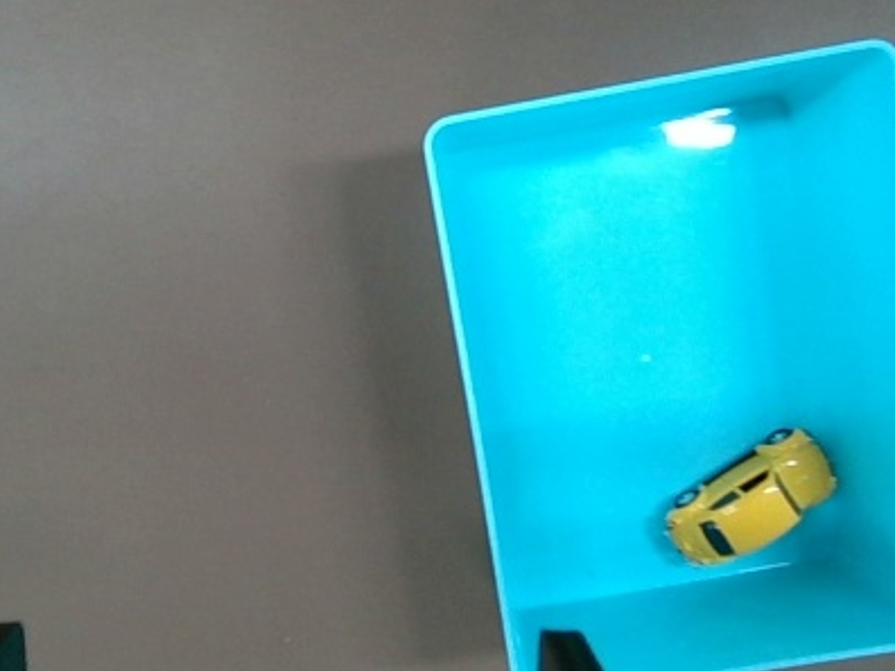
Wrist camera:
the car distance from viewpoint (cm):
52.0
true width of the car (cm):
5.0
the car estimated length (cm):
10.5
